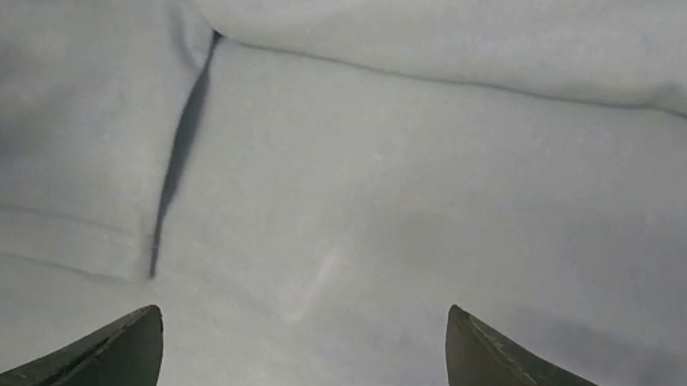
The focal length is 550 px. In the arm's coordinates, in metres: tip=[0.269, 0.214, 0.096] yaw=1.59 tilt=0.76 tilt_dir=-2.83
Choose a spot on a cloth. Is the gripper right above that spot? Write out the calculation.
Cloth: pixel (60, 46)
Going straight down, the gripper lands at: (365, 267)
Offset right in the picture ≈ -0.142 m
Offset up in the picture ≈ 0.098 m
Picture right, in the arm's axes = (cos(yaw), sin(yaw)) = (cos(1.59), sin(1.59)) = (-0.019, 1.000)
Picture up, in the arm's axes = (-sin(yaw), cos(yaw)) = (-1.000, -0.019)
Move = offset right × picture right + offset up × picture up = -0.142 × (-0.019, 1.000) + 0.098 × (-1.000, -0.019) = (-0.095, -0.144) m
Target = tip + move = (0.269, 0.214) + (-0.095, -0.144) = (0.174, 0.070) m
Length of the move = √((-0.095)² + (-0.144)²) = 0.173 m
Lined up (within 0.02 m)? 0.173 ≥ 0.02, so no
